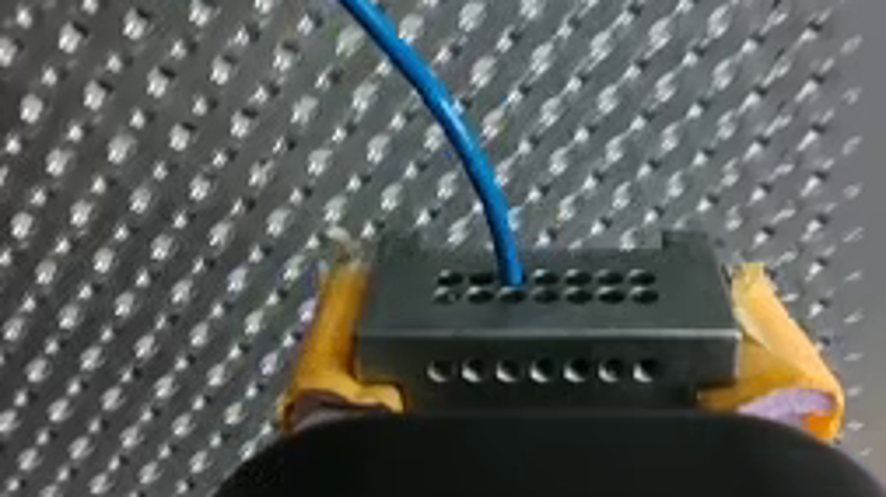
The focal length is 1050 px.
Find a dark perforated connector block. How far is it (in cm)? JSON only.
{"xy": [611, 337], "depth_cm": 11.1}
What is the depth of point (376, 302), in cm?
11.7
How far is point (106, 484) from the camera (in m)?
0.421
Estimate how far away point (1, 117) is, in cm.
33.5
